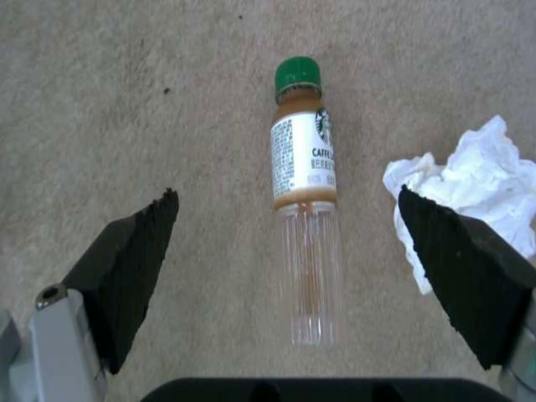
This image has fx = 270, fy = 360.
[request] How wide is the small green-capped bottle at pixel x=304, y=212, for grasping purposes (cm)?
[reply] 4.8 cm
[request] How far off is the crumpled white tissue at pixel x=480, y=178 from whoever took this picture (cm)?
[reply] Close to 20.5 cm.
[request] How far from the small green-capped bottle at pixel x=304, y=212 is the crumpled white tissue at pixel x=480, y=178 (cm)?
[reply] That's roughly 13.4 cm.
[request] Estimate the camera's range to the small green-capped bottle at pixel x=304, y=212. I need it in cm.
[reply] Depth: 20.7 cm.
